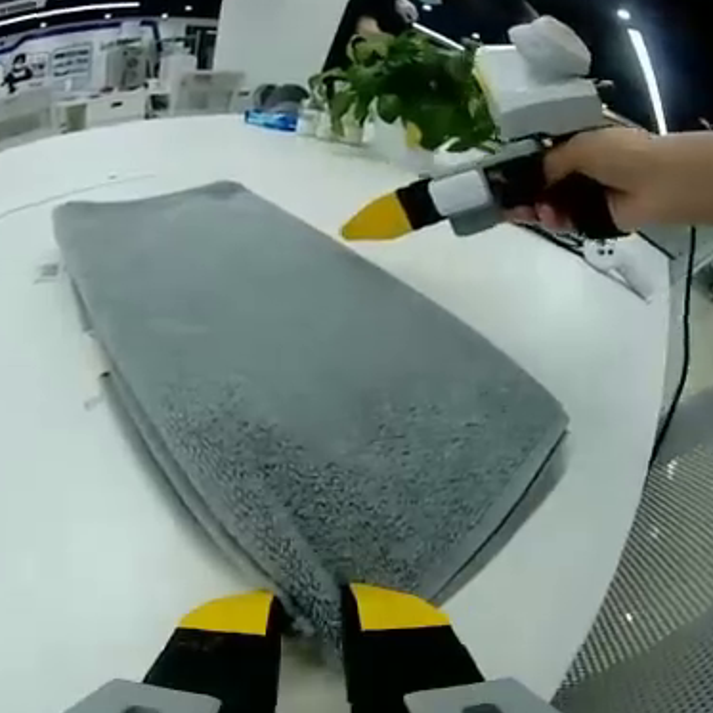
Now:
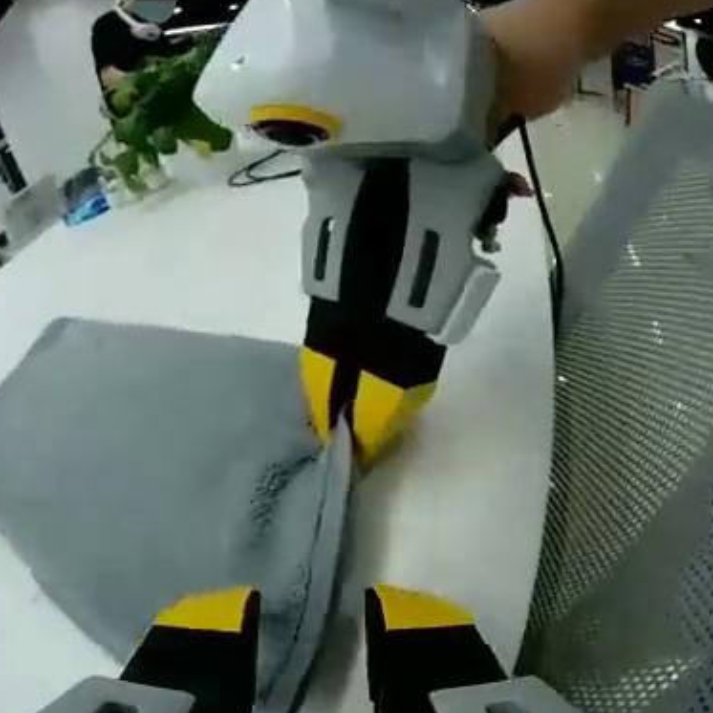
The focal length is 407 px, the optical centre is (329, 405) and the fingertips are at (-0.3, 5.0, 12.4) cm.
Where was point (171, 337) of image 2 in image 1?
[353, 259]
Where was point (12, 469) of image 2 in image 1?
[122, 269]
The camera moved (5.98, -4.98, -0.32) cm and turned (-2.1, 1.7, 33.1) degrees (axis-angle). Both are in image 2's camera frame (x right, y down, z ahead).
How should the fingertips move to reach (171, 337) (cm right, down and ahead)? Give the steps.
Same point in image 1: (353, 259)
Lens distortion: too large to triangulate
Depth by eye ≈ 26.7 cm
Right of the camera ≈ -11.1 cm
Down from the camera ≈ -4.8 cm
From the fingertips = (right, down, depth) − fingertips = (-11.1, -4.8, 26.7) − (-0.3, 5.0, 12.4) = (-10.8, -9.8, 14.3) cm
Between the fingers? no
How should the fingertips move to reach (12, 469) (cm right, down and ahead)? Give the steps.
Same point in image 1: (122, 269)
Lens distortion: too large to triangulate
Depth by eye ≈ 21.1 cm
Right of the camera ≈ -21.5 cm
Down from the camera ≈ 4.3 cm
From the fingertips = (right, down, depth) − fingertips = (-21.5, 4.3, 21.1) − (-0.3, 5.0, 12.4) = (-21.2, -0.7, 8.7) cm
Between the fingers? no
